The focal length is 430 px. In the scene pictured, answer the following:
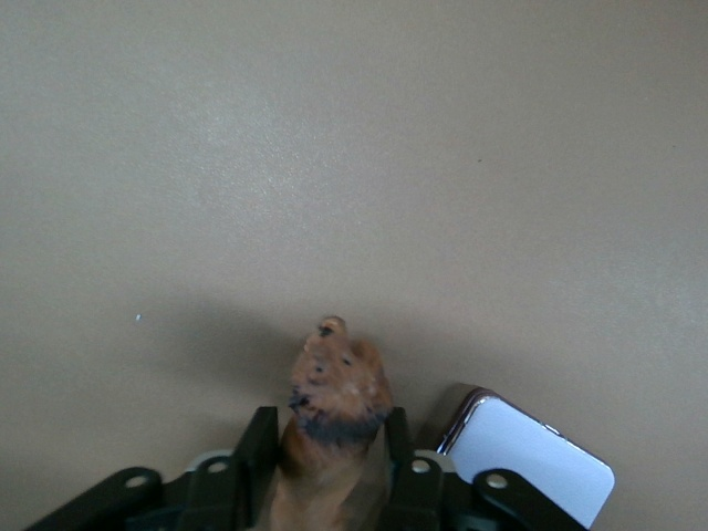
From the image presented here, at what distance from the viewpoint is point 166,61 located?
0.179m

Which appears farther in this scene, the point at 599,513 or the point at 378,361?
the point at 599,513

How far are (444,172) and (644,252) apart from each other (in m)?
0.103

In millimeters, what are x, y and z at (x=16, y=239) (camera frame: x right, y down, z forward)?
(-142, -13, 177)

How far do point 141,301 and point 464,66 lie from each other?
174mm

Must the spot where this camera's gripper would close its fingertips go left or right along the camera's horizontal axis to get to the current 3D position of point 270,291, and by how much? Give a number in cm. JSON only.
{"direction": "left", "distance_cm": 2.7}

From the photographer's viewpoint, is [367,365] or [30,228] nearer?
[367,365]

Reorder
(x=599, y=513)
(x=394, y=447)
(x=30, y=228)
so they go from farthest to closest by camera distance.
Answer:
(x=599, y=513) → (x=30, y=228) → (x=394, y=447)

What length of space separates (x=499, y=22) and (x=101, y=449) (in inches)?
10.09

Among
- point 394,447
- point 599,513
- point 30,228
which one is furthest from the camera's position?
point 599,513

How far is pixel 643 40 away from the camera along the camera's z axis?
0.196 meters

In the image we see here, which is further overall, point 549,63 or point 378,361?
point 549,63

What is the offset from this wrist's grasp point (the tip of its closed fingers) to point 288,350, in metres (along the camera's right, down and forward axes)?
(-0.020, -0.027, 0.024)

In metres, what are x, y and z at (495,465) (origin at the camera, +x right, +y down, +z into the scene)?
(0.059, 0.083, 0.182)

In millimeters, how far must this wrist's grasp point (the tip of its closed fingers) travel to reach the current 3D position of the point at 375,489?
45

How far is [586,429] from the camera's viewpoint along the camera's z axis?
0.660 ft

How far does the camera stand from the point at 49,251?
17.8 centimetres

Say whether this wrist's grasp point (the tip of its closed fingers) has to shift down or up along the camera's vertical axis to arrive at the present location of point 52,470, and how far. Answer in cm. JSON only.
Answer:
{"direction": "down", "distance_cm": 2.3}

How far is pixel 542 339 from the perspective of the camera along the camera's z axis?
0.648 feet

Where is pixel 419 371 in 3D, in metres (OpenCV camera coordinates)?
(0.028, 0.045, 0.193)

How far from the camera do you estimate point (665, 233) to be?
201 millimetres

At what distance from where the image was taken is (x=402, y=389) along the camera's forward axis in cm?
19.2

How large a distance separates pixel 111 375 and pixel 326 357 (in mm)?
110

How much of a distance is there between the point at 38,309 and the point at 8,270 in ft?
0.065

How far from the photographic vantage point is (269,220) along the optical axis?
186 mm

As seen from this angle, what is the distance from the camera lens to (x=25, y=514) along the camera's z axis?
0.182 m

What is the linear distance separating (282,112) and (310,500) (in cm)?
15.1
